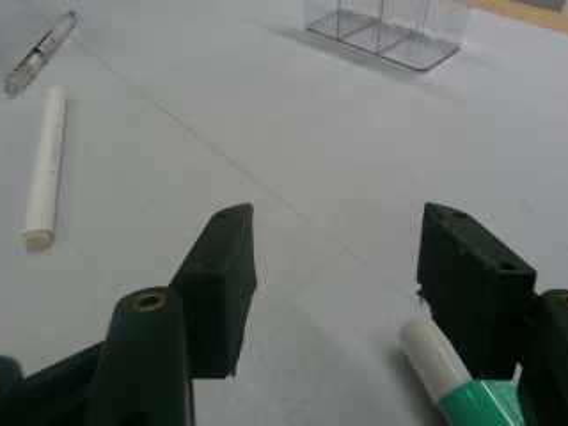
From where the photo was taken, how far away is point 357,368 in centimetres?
14.5

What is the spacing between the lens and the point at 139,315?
65 mm

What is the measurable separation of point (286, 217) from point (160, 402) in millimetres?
152

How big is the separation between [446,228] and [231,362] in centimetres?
5.5

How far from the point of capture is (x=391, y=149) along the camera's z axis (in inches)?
8.98

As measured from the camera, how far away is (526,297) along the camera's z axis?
6.8 cm

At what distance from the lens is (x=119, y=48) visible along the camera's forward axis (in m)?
0.345

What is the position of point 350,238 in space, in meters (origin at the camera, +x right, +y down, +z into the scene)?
(0.032, 0.012, 0.186)

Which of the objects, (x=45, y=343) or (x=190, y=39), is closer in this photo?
(x=45, y=343)

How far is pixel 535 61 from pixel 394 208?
20.0 cm

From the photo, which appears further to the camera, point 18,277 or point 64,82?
point 64,82

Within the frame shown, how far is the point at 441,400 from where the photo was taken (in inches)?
4.69

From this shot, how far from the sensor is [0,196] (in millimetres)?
225

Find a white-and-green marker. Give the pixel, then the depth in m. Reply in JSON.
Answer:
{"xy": [449, 373], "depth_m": 0.119}

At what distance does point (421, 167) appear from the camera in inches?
8.51

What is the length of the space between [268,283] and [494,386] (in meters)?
0.094

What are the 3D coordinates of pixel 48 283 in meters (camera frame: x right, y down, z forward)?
(-0.108, 0.032, 0.182)

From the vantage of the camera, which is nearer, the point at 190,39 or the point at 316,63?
the point at 316,63
